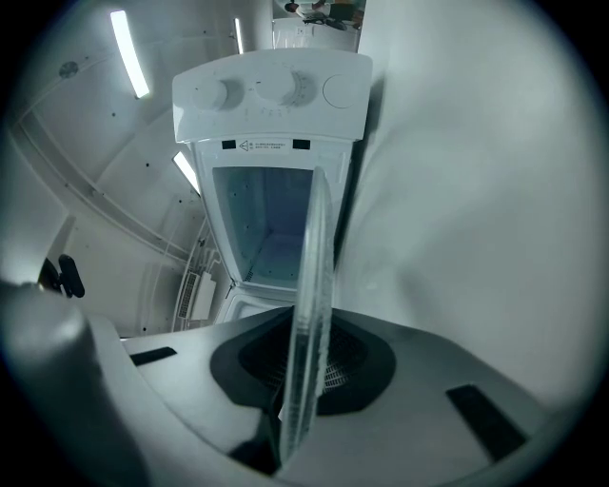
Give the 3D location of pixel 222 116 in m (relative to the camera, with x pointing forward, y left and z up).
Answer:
(0.120, 0.097, 0.141)

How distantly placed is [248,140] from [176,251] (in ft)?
10.736

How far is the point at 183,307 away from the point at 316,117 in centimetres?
337.8

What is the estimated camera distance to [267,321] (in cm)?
7.8

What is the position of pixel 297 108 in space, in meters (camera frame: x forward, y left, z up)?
(0.116, 0.009, 0.133)

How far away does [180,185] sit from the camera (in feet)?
7.405

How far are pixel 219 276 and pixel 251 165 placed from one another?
3556 mm

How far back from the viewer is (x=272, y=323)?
0.252ft

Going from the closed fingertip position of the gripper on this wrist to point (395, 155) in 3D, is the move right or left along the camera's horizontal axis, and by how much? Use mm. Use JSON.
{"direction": "right", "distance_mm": 76}

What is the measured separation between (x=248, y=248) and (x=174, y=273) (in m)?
3.105

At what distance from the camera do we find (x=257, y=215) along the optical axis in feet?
1.479

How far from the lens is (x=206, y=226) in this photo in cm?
269.8

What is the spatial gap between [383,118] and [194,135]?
22.8cm

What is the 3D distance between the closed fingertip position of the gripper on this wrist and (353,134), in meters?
0.176

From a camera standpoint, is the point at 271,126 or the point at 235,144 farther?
the point at 235,144

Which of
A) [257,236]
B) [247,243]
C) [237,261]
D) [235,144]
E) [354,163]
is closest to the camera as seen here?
[235,144]

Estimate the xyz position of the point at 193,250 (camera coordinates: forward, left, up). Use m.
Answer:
(2.432, 2.251, -0.218)

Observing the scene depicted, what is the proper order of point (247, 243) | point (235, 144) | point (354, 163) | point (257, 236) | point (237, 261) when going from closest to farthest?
1. point (235, 144)
2. point (354, 163)
3. point (237, 261)
4. point (247, 243)
5. point (257, 236)

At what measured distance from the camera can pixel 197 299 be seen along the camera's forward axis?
2.362m

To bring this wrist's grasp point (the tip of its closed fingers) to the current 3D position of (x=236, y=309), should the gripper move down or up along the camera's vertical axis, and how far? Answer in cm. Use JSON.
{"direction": "down", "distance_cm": 11.0}

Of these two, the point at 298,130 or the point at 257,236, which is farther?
the point at 257,236

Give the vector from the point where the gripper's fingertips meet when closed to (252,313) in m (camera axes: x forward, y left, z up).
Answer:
(0.197, 0.119, -0.120)

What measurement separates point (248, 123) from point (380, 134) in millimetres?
143

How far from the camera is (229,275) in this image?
333 mm

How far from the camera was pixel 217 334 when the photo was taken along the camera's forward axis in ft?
0.200

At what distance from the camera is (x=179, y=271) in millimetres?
2318

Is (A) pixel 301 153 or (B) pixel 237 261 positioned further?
(B) pixel 237 261
